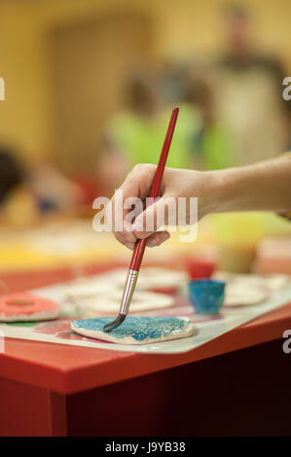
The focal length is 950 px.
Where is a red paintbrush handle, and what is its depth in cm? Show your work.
Position in the image: (155, 186)
Opposite edges: (135, 269), (176, 108)
Size in the image = √((176 − 135)² + (269 − 108)²) = 166 px
Real size ≈ 14.8 cm
Distance = focal length × real size ÷ size in the image = 950 × 14.8 ÷ 166 = 84.7 cm
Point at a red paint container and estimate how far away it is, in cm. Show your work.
Position in the image: (200, 268)
Opposite edges: (187, 268), (214, 268)
Size in the image = 214 − 187 = 27 px
Real size ≈ 3.2 cm
Distance = focal length × real size ÷ size in the image = 950 × 3.2 ÷ 27 = 112.6 cm
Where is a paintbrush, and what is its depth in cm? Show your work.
Position in the image: (142, 241)
Opposite edges: (109, 331), (177, 109)
Size in the image = √((177 − 109)² + (331 − 109)²) = 232 px
Real size ≈ 20.4 cm
Distance = focal length × real size ÷ size in the image = 950 × 20.4 ÷ 232 = 83.5 cm
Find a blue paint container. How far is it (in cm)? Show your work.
Position in the image: (206, 296)
Opposite edges: (189, 281), (220, 307)
Size in the image = √((220 − 189)² + (307 − 281)²) = 40 px
Real size ≈ 4.0 cm
Distance = focal length × real size ÷ size in the image = 950 × 4.0 ÷ 40 = 95.0 cm
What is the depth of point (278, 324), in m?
0.916
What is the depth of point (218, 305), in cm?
93.5
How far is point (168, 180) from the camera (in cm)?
87.7
